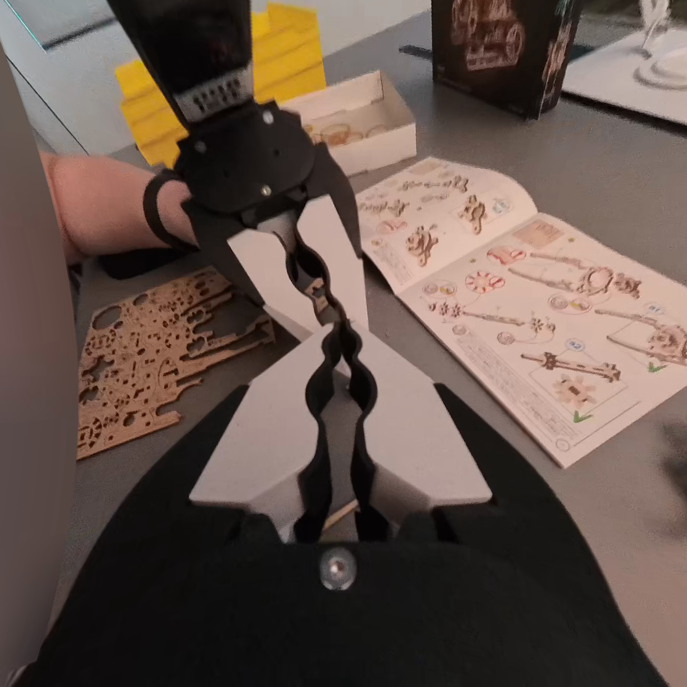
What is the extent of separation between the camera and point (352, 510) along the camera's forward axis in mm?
173

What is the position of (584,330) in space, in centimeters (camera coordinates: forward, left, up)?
(20.0, -15.2, 0.8)

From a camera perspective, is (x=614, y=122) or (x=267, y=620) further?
(x=614, y=122)

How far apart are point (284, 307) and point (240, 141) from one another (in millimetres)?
94

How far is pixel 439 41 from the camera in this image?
0.412m

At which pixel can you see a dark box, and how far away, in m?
(497, 39), 0.336 m

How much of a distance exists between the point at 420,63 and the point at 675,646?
2.228 ft

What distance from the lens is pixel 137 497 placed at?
0.210 feet

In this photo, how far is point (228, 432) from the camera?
0.079 m

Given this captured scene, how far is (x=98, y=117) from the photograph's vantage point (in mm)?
2146

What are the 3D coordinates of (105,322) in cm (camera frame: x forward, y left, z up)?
(31.7, 23.8, 2.1)

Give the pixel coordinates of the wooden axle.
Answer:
(319, 293)

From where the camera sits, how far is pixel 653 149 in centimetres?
27.8

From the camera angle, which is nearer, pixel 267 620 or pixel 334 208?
pixel 267 620

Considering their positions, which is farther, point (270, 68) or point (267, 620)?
point (270, 68)

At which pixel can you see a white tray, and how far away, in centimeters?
(357, 125), 43.3 centimeters

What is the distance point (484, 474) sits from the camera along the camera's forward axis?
2.70 inches

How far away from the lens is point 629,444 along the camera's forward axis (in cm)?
16.1

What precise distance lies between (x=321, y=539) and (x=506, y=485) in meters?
0.135

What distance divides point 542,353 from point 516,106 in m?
0.317
